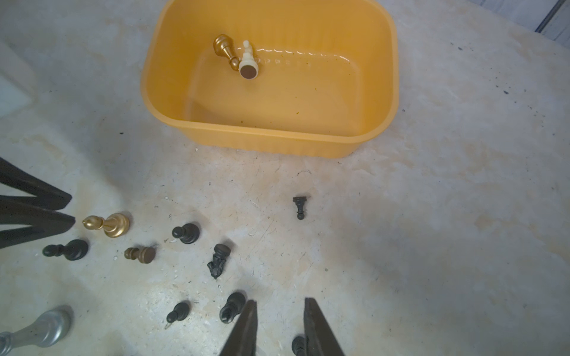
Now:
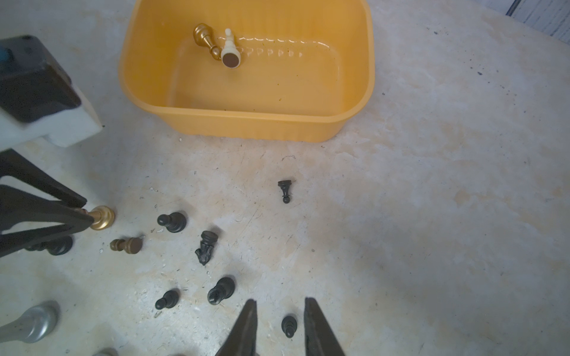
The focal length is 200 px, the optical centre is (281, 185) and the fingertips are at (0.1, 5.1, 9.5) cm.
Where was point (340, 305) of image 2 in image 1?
[353, 328]
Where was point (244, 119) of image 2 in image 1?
[264, 136]
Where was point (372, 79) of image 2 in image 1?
[395, 100]
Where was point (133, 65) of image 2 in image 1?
[155, 77]
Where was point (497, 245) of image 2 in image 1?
[521, 275]
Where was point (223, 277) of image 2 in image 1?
[234, 292]
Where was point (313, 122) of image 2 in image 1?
[334, 142]
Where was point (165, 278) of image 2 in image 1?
[177, 290]
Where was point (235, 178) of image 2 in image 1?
[250, 191]
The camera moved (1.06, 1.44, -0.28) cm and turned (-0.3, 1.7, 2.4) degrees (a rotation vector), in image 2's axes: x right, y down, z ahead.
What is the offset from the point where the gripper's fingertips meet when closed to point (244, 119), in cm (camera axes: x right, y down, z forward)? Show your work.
Match in image 1: (264, 136)
Lens distortion: small, but non-square pixels can throw off triangulation
Depth by eye ≈ 18.1 cm
Right of the camera ≈ -3.3 cm
Down from the camera ≈ -5.6 cm
From the fingertips = (right, down, depth) − fingertips = (-3.3, -5.6, 18.1) − (0.1, 5.1, 9.5) = (-3.4, -10.7, 8.6) cm
Between the fingers? no
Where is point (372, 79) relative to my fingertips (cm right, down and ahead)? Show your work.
Match in image 1: (395, 100)
Lens distortion: small, but non-square pixels can throw off triangulation
Depth by eye ≈ 18.6 cm
Right of the camera ≈ 8.4 cm
Down from the camera ≈ -9.2 cm
From the fingertips = (right, down, depth) − fingertips = (8.4, -9.2, 18.6) − (0.1, 5.1, 9.5) = (8.3, -14.3, 9.1) cm
Between the fingers? no
